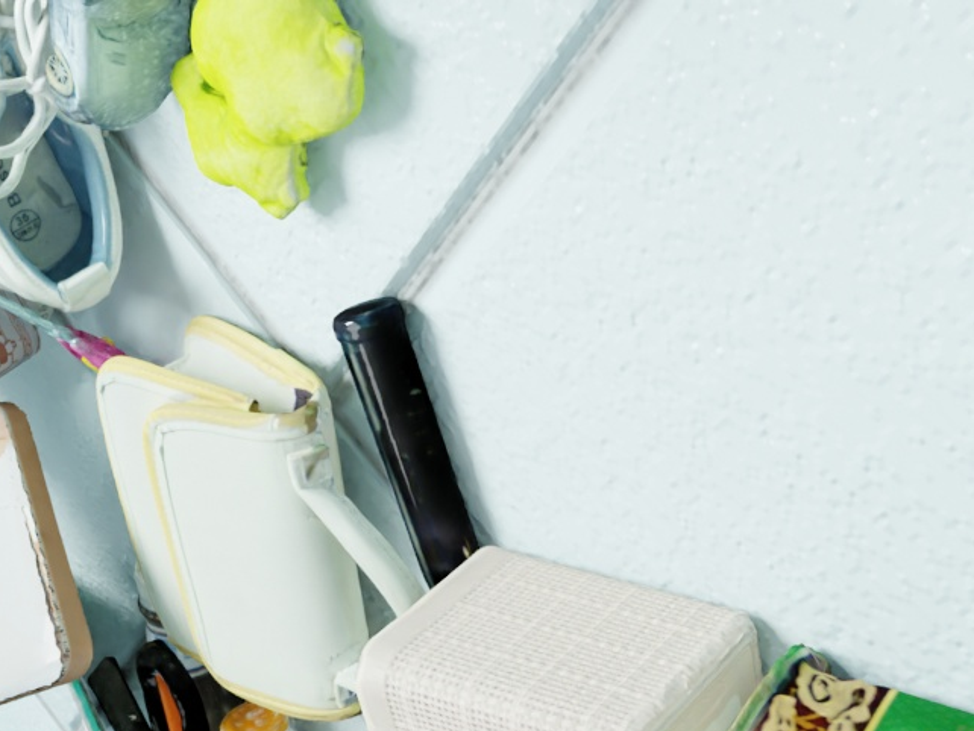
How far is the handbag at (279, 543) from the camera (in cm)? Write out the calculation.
Opposite edges: (182, 346), (358, 712)
True size ≈ 16.9 cm
Size in the image = √((358 − 182)² + (712 − 346)²) = 406 px
Focal length ≈ 1390 px
Distance = focal length × true size ÷ size in the image = 1390 × 16.9 ÷ 406 = 57.9 cm
